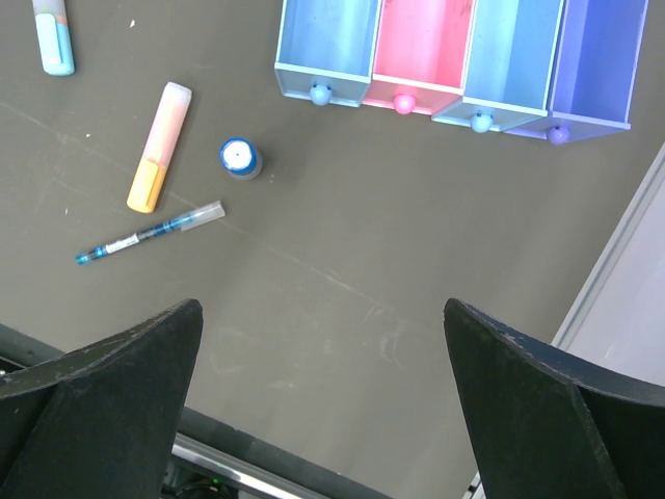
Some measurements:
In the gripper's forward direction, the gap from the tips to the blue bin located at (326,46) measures 11.9 in.
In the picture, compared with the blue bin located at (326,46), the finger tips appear lower.
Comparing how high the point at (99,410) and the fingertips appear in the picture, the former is lower.
